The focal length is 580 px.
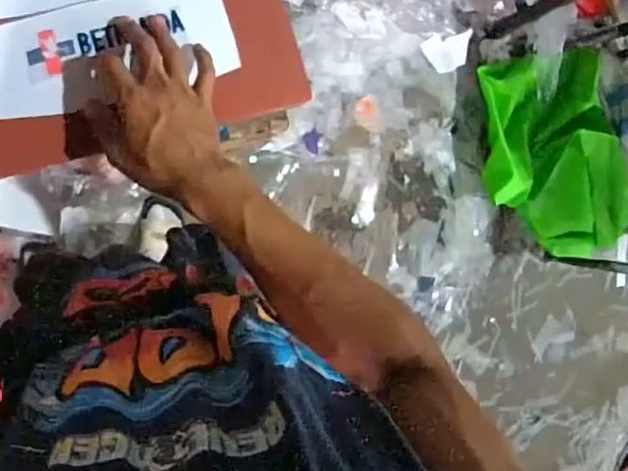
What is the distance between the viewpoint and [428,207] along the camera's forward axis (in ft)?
5.184

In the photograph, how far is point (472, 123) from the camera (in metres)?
1.636

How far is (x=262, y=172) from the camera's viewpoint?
141.2 cm

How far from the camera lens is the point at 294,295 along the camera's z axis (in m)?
0.451

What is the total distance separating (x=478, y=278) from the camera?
5.353ft

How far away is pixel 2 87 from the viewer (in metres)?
0.484

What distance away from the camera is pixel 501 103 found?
59.09 inches

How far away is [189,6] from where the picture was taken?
0.544 m
